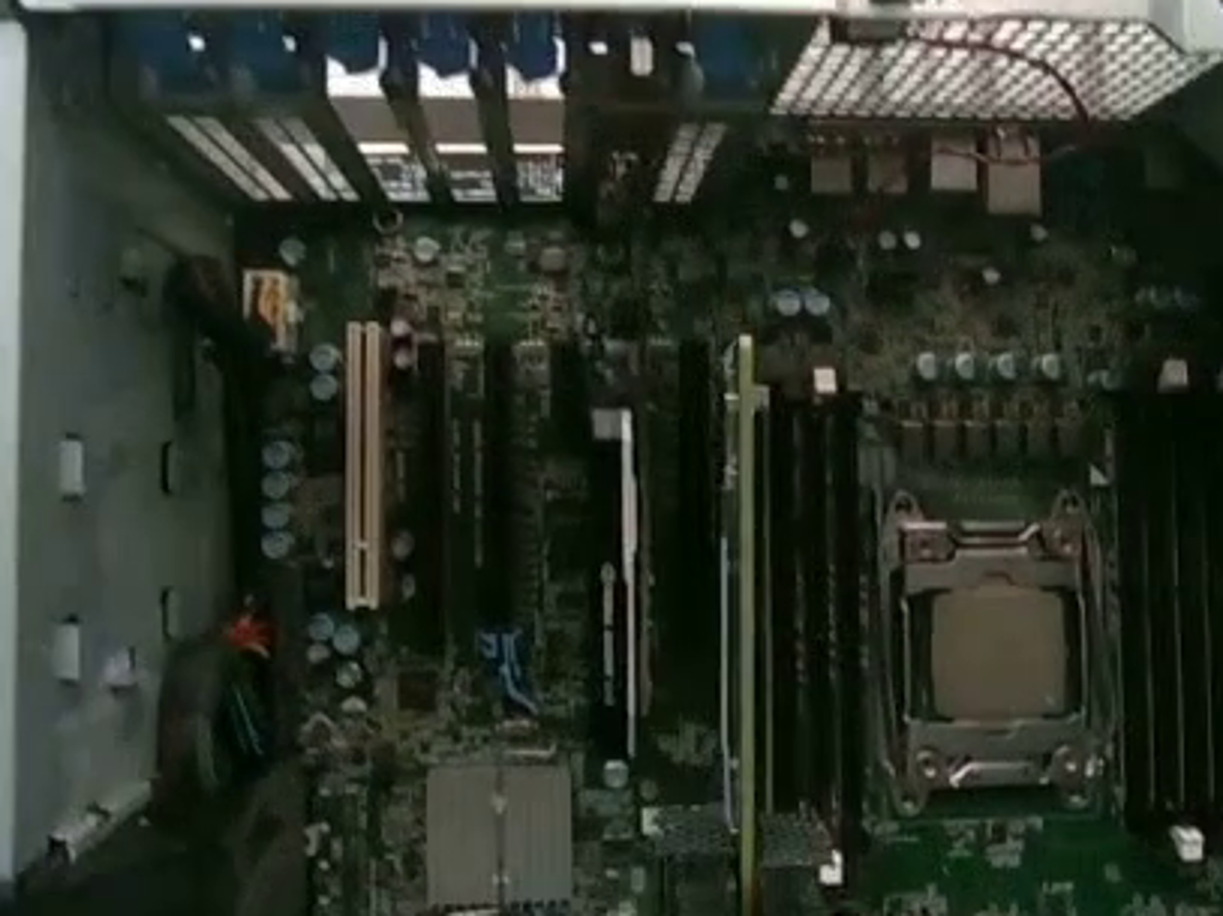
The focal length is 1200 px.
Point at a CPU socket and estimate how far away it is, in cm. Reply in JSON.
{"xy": [990, 611], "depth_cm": 37.8}
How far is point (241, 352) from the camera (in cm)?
34.7
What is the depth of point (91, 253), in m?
0.260
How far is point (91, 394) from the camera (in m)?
0.261
